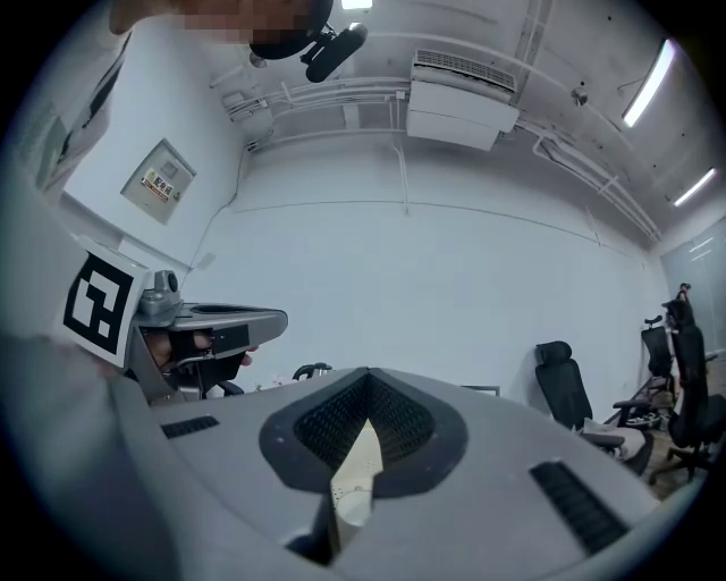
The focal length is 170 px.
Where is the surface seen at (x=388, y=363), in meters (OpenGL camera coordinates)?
(0.135, -0.431, -0.884)

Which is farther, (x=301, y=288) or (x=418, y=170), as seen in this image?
(x=418, y=170)

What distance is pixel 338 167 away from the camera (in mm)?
1355

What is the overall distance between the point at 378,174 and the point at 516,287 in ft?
4.468

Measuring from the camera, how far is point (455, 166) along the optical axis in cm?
127.6

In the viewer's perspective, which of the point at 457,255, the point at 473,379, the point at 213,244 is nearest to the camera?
the point at 473,379

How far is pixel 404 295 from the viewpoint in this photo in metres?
0.986

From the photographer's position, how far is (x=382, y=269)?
41.00 inches

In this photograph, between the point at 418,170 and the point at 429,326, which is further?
the point at 418,170

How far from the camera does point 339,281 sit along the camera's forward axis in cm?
104.2

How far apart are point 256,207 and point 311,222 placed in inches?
24.80

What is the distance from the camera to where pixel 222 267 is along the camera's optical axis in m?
1.166

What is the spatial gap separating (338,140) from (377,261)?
4.937ft

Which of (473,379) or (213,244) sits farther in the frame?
(213,244)

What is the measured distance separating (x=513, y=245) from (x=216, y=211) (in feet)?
8.380

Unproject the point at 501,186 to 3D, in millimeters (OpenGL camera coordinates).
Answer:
(1257, 897, -1182)

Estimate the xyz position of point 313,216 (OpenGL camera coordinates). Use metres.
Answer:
(-0.378, 0.518, -1.211)

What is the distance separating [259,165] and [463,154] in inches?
85.73

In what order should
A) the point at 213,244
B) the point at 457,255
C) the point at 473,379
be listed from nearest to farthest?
1. the point at 473,379
2. the point at 457,255
3. the point at 213,244

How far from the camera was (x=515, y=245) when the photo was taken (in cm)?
101.5

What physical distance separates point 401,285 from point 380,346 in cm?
37.4

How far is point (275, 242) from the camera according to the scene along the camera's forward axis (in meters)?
1.176

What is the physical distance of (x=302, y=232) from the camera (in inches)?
46.34
